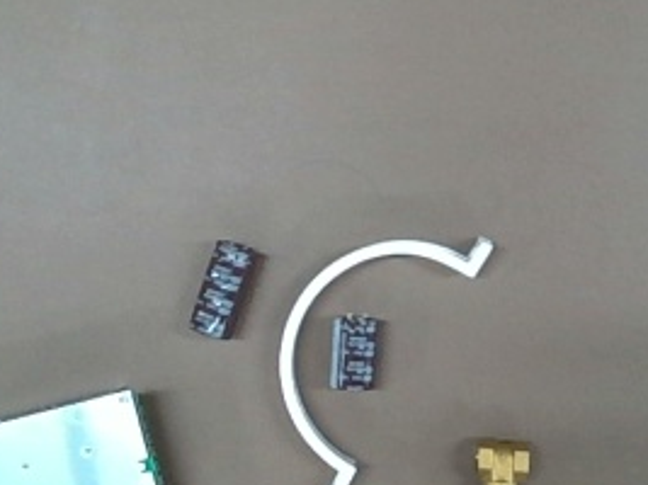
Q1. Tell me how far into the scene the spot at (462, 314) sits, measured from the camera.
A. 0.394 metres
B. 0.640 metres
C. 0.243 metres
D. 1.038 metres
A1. B

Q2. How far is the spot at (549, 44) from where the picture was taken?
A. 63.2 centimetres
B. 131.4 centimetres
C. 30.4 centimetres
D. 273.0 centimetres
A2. A

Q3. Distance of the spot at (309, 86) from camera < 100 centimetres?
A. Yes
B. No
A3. A

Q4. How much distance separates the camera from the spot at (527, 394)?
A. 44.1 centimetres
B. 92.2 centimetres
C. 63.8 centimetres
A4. C

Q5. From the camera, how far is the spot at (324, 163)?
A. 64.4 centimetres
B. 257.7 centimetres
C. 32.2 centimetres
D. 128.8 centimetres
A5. A

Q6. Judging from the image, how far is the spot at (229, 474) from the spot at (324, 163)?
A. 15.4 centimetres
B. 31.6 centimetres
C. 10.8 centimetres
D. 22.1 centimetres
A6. D

